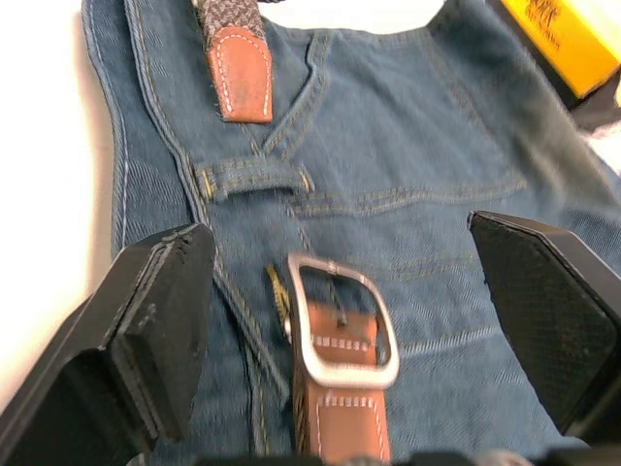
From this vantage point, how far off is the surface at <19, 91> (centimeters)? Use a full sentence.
Seen from the camera, the surface at <19, 91> lies at a depth of 14.5 cm.

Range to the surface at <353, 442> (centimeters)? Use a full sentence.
Measured from the camera, the surface at <353, 442> is 11.0 cm away.

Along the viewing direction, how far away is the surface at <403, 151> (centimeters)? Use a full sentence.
Along the camera's viewing axis, the surface at <403, 151> is 22.0 cm out.

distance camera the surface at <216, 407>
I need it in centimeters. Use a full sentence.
The surface at <216, 407> sits 10.5 cm from the camera.

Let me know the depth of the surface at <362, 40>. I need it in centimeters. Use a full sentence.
The distance between the lens and the surface at <362, 40> is 28.5 cm.

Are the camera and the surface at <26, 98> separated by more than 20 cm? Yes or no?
no

